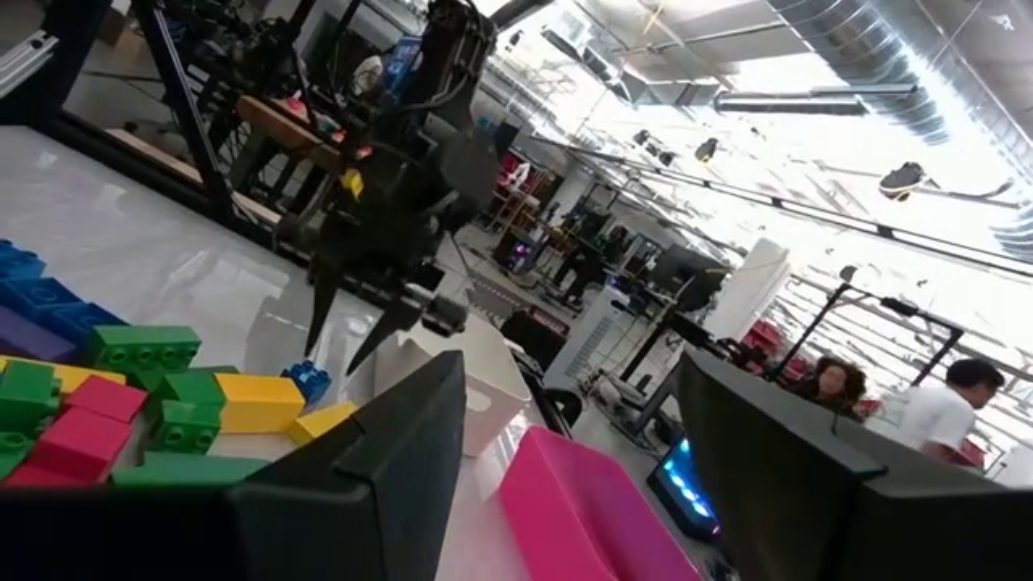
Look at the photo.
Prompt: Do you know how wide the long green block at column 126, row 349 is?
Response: Just about 0.028 meters.

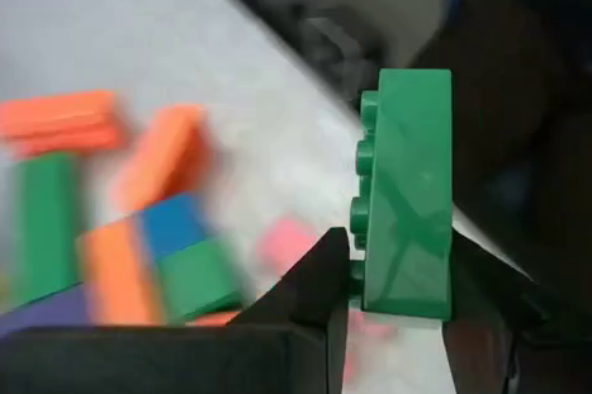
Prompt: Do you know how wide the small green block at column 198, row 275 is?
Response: Just about 0.031 meters.

